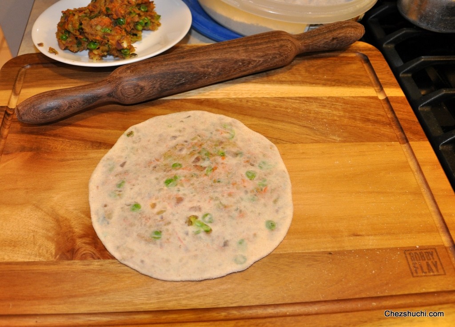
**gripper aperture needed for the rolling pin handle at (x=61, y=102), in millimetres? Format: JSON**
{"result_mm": 29}

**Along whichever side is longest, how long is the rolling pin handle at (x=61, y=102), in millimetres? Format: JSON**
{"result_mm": 102}

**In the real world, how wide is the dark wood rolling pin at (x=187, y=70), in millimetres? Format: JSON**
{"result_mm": 41}

